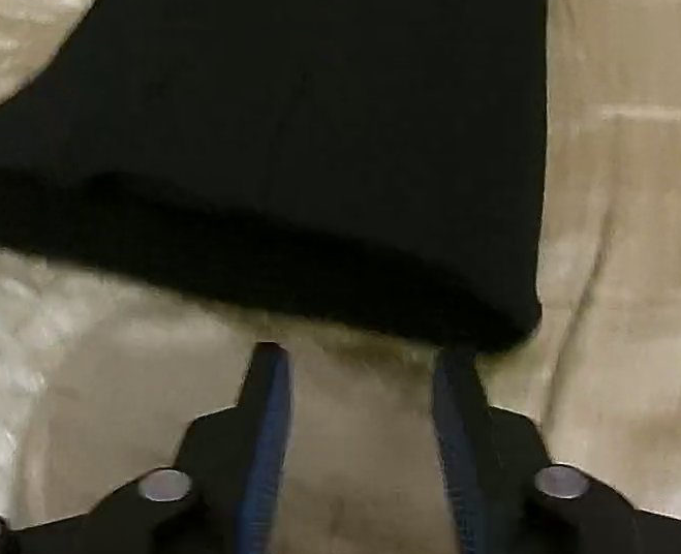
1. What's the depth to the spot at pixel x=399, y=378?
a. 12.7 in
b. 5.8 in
b
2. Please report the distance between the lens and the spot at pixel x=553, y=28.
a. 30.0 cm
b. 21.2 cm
b
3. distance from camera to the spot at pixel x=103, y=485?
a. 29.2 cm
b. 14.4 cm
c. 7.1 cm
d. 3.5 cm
b
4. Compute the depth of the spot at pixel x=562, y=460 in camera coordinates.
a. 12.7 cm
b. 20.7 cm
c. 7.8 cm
a
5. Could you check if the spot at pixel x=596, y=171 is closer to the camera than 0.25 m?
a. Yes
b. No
a
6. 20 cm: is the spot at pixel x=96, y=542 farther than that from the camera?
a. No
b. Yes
a
